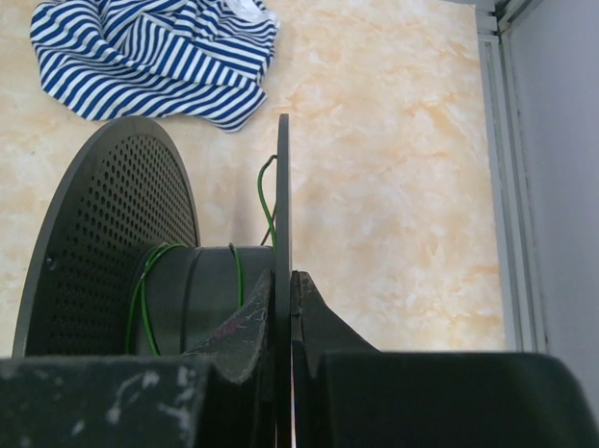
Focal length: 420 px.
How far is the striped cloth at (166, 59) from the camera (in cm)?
39.5
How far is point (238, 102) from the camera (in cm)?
40.1
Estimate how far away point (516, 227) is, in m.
0.468
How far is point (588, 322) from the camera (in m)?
0.426
